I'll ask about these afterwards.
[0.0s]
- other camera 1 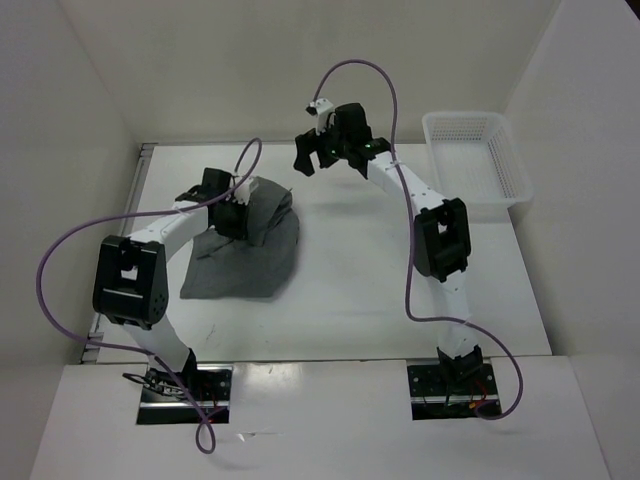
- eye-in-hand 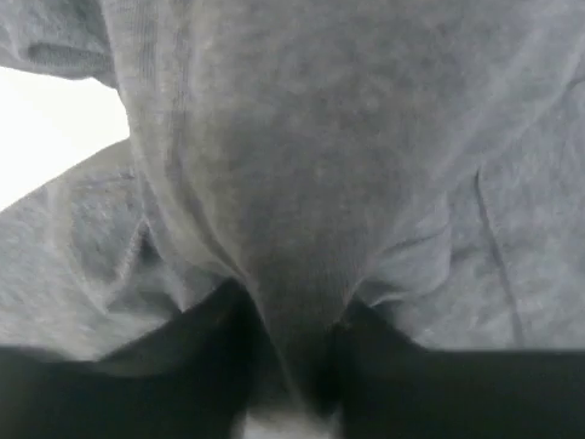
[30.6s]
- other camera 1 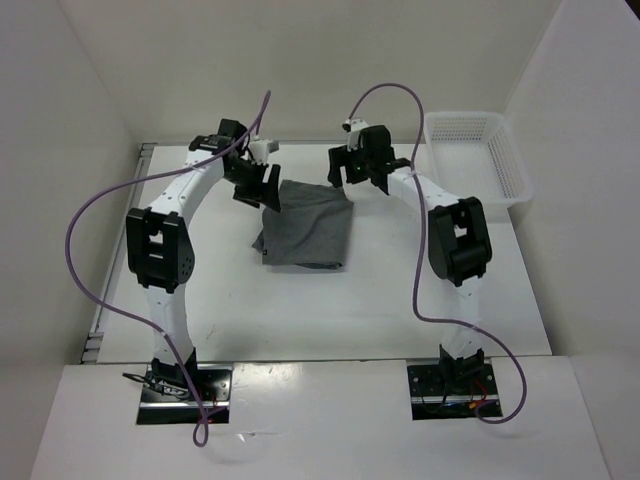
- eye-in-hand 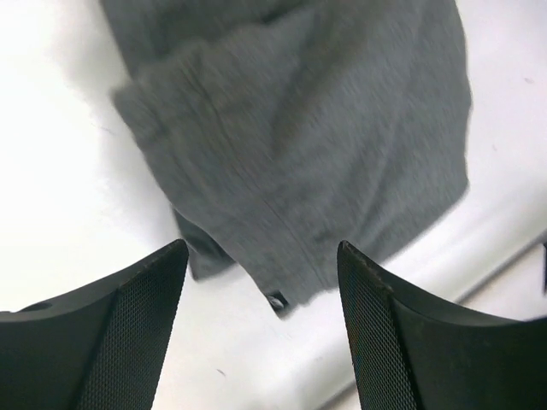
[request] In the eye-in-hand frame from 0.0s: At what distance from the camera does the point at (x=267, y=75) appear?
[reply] I'd estimate 0.105 m.
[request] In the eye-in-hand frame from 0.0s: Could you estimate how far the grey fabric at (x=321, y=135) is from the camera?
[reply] I'd estimate 0.109 m.
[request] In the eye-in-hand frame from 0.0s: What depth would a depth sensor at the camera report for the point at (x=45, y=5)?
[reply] About 0.127 m.
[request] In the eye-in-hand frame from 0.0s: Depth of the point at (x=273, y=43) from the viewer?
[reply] Estimated at 0.105 m.
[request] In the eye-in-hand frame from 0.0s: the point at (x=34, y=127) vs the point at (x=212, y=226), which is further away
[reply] the point at (x=34, y=127)
